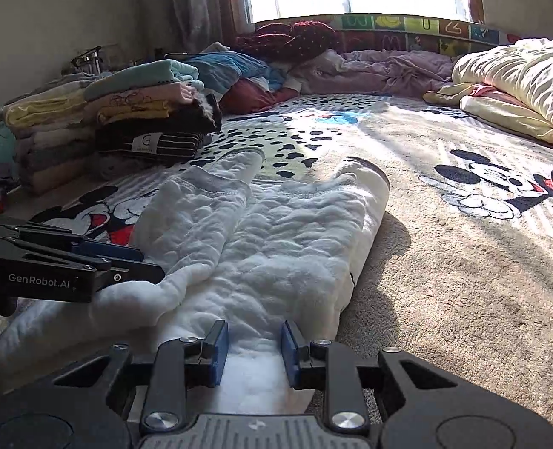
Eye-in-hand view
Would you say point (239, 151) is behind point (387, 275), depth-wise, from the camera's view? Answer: yep
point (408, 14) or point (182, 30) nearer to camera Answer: point (408, 14)
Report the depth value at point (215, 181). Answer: 23.7 cm
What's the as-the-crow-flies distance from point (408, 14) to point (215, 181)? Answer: 162.3 cm
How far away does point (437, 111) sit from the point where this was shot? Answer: 84.0 cm
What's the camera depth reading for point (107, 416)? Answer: 4.8 cm
